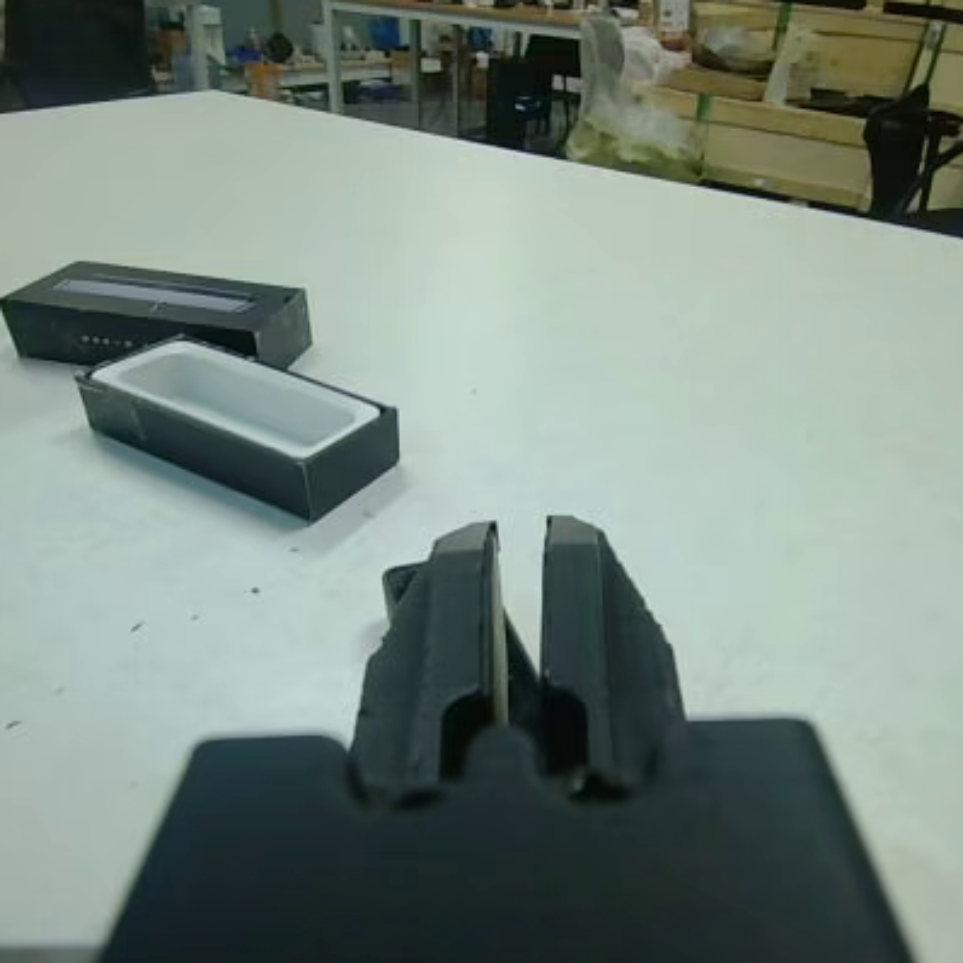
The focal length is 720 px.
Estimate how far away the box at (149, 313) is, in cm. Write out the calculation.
Real size ≈ 12.2 cm
Edges: (3, 312), (305, 316)
Apparent size = √((305 - 3)² + (316 - 312)²) = 302 px
Depth = focal length × real size / apparent size = 720 × 12.2 / 302 = 29.1 cm
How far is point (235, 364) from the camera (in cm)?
26.8
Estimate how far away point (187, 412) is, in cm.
23.8
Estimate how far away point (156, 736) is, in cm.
16.5
